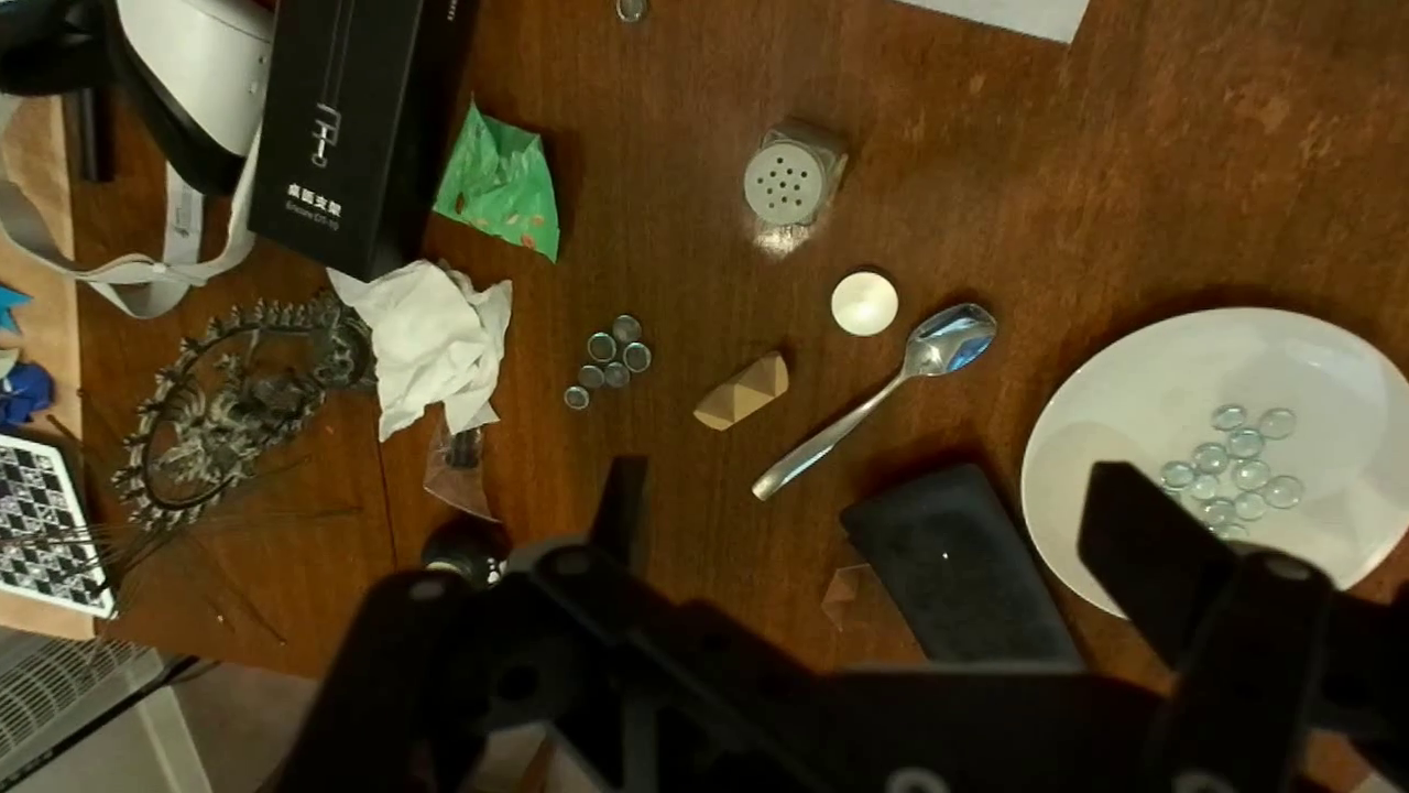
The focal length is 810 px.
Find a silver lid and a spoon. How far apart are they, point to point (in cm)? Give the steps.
Silver lid: at (864, 303), depth ≈ 51.1 cm
Spoon: at (931, 349), depth ≈ 50.3 cm
Difference across the image ≈ 5.0 cm
Depth difference = 51.1 - 50.3 = 0.8 cm
Total distance = √(difference across the image² + depth difference²) = √(5.0² + 0.8²) = 5.1 cm
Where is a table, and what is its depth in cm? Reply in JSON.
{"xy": [991, 198], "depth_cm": 48.2}
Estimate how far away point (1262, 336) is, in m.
0.45
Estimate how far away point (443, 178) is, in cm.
53.1
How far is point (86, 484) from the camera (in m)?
0.72
